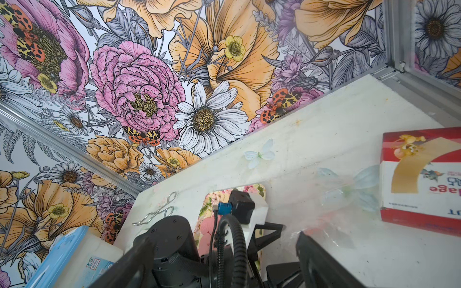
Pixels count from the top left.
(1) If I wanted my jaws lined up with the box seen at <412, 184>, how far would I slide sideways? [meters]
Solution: 0.25 m to the right
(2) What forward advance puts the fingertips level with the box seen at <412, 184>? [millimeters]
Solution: around 117 mm
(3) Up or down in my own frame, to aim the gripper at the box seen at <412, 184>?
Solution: down
